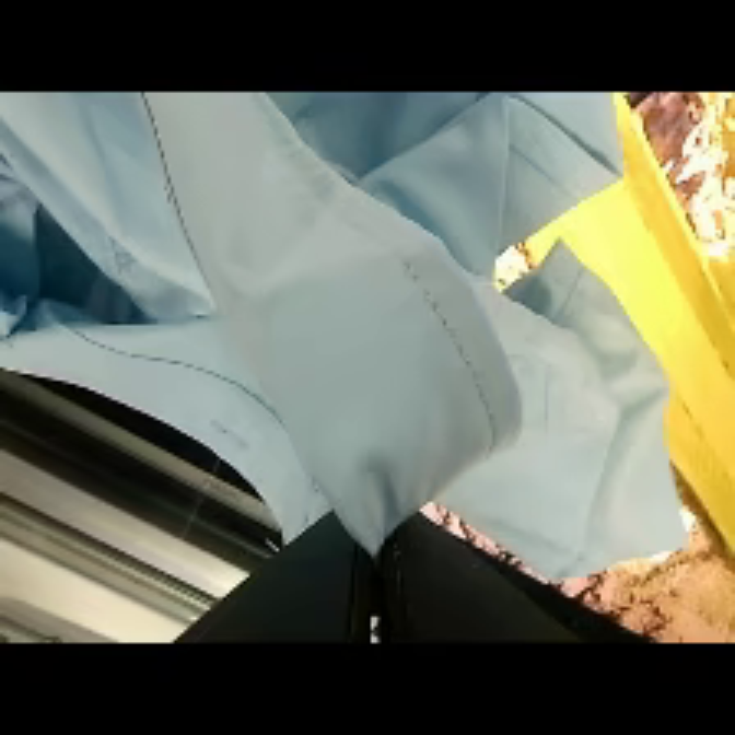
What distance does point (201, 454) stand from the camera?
42.9 cm

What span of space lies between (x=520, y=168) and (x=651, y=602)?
0.276m

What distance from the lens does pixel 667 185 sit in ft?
1.175

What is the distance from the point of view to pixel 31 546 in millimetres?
446

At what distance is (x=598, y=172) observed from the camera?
31.8cm

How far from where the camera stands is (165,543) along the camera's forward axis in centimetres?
44.8

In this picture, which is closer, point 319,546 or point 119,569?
point 319,546

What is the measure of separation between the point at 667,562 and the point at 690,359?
0.124 metres

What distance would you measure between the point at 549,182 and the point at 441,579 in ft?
0.801

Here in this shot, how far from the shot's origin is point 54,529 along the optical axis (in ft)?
1.456

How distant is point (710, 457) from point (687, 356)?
63 millimetres

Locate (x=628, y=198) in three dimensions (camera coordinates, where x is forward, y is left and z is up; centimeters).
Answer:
(36.1, -14.6, 10.1)

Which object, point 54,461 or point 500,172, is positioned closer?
point 500,172

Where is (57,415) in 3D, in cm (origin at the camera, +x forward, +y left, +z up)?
(42.4, 14.9, -0.4)

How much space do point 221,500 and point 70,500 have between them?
0.288 feet

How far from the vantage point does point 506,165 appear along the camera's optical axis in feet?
1.028

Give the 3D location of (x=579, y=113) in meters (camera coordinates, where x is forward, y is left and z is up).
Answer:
(0.309, -0.105, 0.121)

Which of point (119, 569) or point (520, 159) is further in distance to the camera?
point (119, 569)

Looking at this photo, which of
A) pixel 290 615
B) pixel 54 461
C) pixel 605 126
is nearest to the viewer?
pixel 290 615

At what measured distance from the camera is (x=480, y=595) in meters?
0.119

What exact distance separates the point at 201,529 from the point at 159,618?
0.066 metres

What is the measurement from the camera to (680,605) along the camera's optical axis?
44.8cm

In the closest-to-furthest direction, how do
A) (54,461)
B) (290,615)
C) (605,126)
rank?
(290,615) < (605,126) < (54,461)
